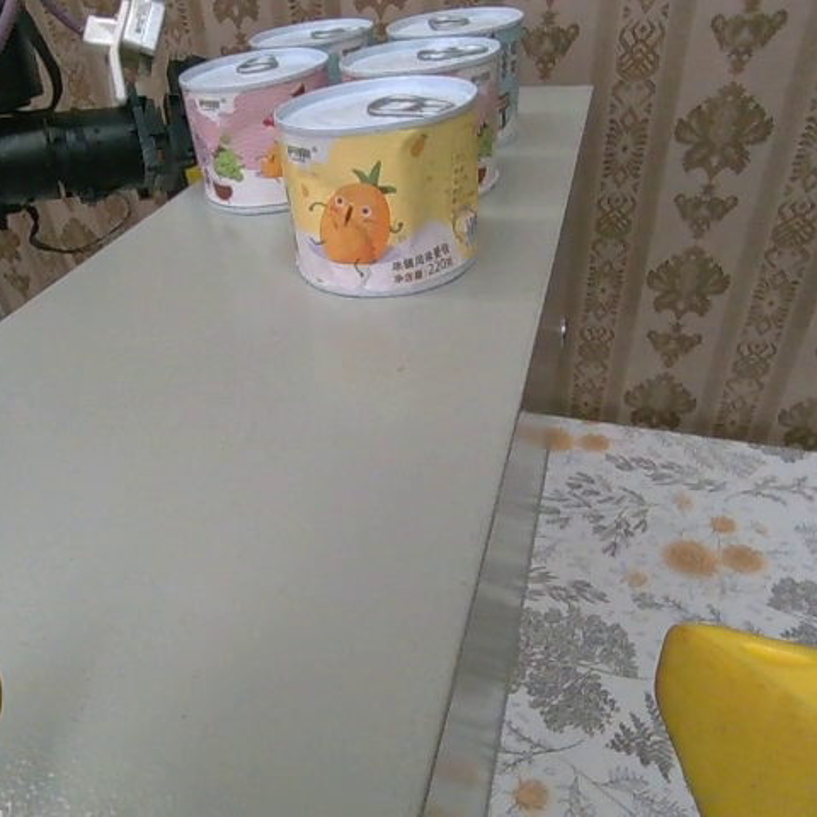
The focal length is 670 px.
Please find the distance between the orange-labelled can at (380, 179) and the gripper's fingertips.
About 17.4 cm.
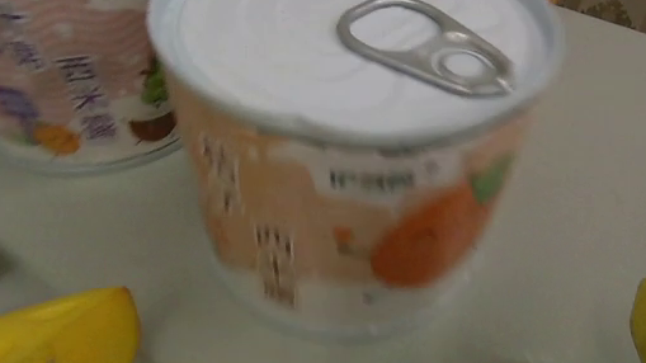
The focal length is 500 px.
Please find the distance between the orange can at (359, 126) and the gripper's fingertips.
About 4.3 cm.
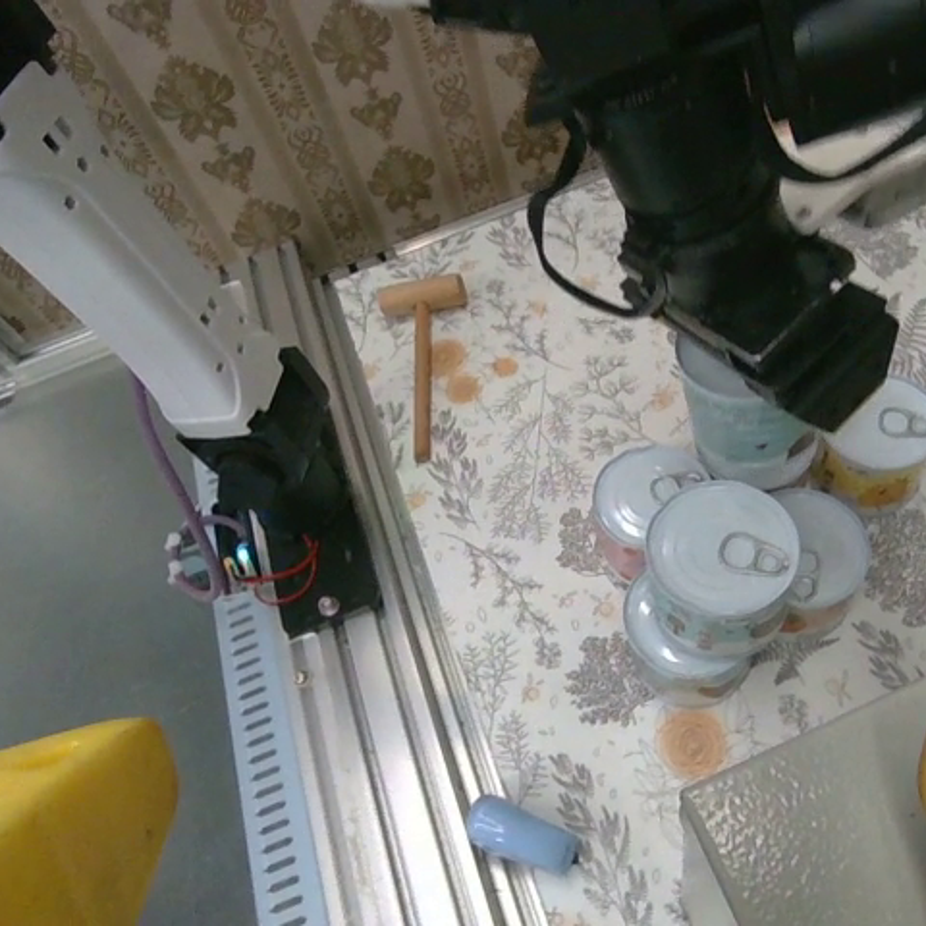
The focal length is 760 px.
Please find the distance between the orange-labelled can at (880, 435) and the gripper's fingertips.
About 42.9 cm.
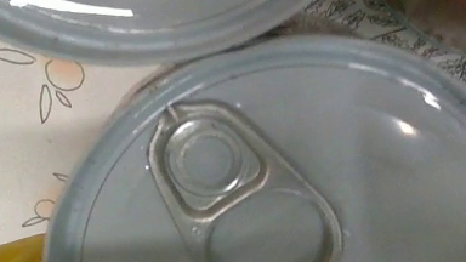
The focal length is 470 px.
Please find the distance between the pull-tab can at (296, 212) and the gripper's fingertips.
About 2.3 cm.
